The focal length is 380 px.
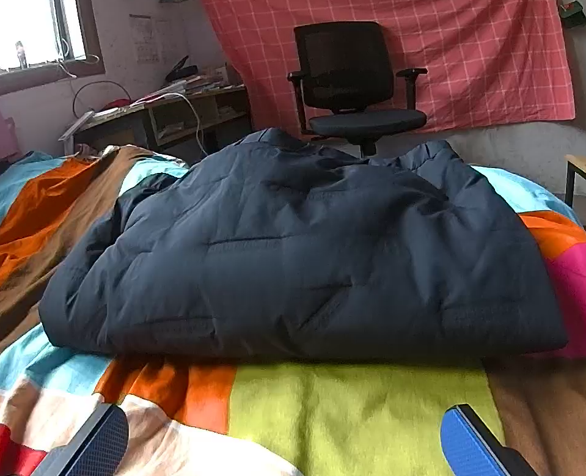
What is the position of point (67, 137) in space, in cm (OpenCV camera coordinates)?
(-74.6, -36.9, 107.4)

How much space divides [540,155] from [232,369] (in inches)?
81.46

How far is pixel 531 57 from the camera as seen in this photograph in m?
1.526

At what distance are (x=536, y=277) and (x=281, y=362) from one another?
0.245 meters

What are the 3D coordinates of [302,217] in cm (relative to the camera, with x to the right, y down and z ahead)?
(0.8, -1.8, 33.5)

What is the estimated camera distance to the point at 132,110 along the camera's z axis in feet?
3.433

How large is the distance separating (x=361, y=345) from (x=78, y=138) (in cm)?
122.5

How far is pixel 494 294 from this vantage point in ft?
0.864

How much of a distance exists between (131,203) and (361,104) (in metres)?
1.548

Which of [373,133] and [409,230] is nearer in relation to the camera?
[409,230]

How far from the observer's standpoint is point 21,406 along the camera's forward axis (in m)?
0.317

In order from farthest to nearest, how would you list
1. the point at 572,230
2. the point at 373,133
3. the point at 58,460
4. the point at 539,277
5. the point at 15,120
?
the point at 373,133 → the point at 15,120 → the point at 572,230 → the point at 539,277 → the point at 58,460

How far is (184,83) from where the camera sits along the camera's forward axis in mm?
1538

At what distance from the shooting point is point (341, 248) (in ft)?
1.015

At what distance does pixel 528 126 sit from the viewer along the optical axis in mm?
1686

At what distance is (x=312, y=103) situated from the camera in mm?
1761

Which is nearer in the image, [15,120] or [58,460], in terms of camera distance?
[58,460]

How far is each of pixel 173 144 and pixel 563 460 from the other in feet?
4.401

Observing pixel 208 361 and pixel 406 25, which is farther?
pixel 406 25

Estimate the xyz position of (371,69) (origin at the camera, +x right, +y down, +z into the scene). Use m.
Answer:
(0.375, -0.823, 1.669)

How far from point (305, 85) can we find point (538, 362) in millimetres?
1658

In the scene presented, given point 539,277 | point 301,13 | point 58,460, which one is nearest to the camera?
point 58,460

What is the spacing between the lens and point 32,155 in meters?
0.927
